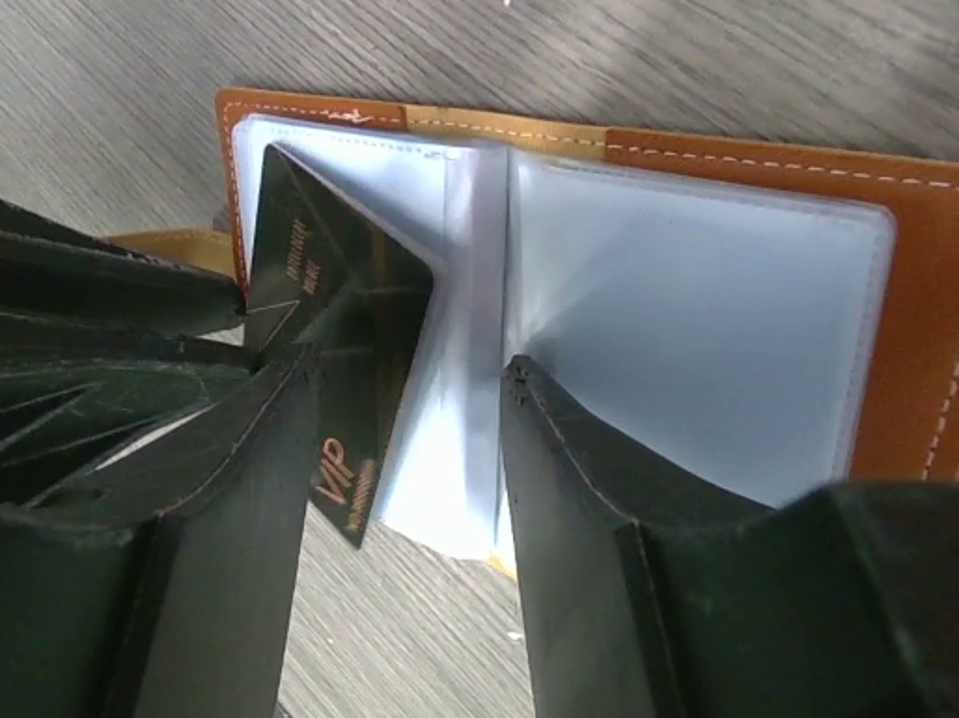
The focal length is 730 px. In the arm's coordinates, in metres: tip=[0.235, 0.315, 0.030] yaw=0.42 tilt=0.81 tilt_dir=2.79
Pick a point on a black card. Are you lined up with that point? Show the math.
Black card: pixel (336, 286)
Where the gripper would land if lowered vertically: (418, 358)
Gap right in the image ≈ -0.021 m
Gap up in the image ≈ 0.012 m
Image right, in the arm's axes = (cos(yaw), sin(yaw)) = (cos(0.42), sin(0.42)) = (0.913, 0.408)
Image up, in the arm's axes = (-sin(yaw), cos(yaw)) = (-0.408, 0.913)
Move = gap right × image right + gap up × image up = -0.021 × (0.913, 0.408) + 0.012 × (-0.408, 0.913) = (-0.024, 0.002) m
Goal = tip + move = (0.235, 0.315) + (-0.024, 0.002) = (0.211, 0.317) m
Length of the move = √((-0.024)² + 0.002²) = 0.024 m
Lined up (within 0.02 m)? 0.024 ≥ 0.02, so no
